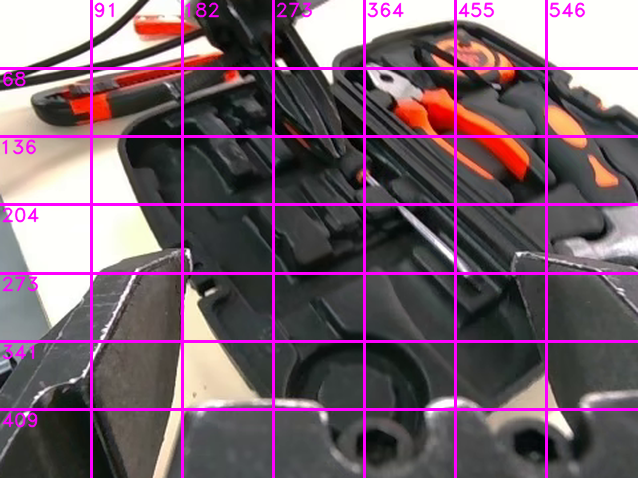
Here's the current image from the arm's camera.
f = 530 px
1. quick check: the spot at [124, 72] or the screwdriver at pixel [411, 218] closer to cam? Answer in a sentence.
The screwdriver at pixel [411, 218] is closest.
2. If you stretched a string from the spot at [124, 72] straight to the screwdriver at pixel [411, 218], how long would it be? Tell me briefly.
Just about 23.0 cm.
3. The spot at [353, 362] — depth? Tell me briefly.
Looks like 22.4 cm.
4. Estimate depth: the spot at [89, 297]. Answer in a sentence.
I'd estimate 7.1 cm.
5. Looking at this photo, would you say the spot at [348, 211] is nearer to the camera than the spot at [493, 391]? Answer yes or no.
No.
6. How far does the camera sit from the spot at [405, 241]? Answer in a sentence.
It's about 27.8 cm away.
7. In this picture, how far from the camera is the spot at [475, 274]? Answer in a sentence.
The camera is 25.8 cm from the spot at [475, 274].
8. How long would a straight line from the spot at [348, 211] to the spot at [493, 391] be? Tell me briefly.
~11.1 cm
